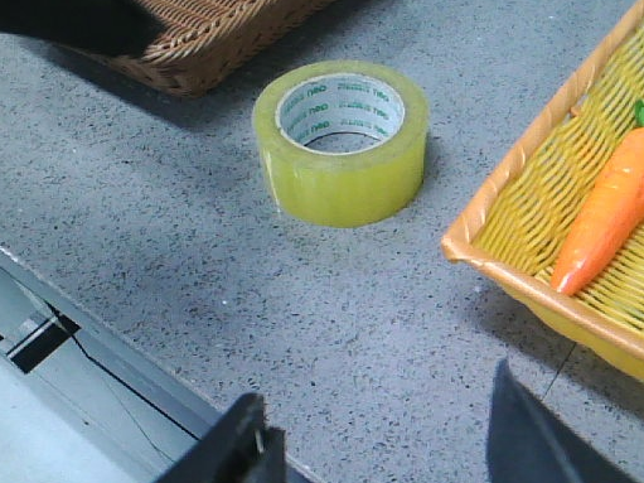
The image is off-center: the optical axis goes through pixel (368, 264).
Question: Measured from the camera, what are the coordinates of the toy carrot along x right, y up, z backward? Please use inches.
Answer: [6.1, 2.0, -14.1]

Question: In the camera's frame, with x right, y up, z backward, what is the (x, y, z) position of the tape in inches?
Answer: [-0.3, 1.8, -14.5]

